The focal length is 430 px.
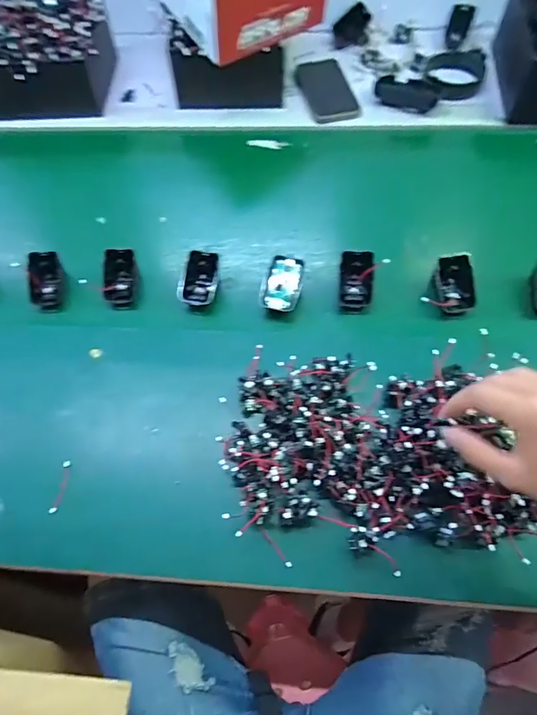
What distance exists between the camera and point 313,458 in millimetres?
438

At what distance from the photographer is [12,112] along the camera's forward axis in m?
0.77

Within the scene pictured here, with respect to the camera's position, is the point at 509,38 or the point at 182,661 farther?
the point at 509,38

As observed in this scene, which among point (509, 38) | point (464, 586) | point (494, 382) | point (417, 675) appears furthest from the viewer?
point (509, 38)

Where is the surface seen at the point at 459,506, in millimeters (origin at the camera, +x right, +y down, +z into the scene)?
(189, 155, 417)

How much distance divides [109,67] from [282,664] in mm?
1007

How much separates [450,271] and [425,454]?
0.25 m

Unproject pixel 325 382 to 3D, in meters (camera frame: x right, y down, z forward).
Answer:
(0.062, 0.038, 0.486)

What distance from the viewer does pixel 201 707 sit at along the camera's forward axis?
42.6cm

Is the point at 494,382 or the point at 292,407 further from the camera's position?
the point at 292,407

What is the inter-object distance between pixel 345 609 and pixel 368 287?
1.816ft

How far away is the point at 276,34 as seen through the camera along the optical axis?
0.72 meters

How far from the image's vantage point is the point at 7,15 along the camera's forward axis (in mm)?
735

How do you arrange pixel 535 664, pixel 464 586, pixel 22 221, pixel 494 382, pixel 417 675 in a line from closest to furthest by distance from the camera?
pixel 494 382
pixel 464 586
pixel 417 675
pixel 535 664
pixel 22 221

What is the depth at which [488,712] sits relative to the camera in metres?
0.87

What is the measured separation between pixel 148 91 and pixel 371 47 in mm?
403

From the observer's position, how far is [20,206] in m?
1.27

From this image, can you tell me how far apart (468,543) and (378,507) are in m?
0.09

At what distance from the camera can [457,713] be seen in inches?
16.90

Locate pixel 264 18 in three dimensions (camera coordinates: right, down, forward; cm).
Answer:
(-0.9, -45.3, 69.9)

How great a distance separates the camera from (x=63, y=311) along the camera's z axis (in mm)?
580

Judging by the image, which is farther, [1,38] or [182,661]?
[1,38]

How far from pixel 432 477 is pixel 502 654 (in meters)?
0.57
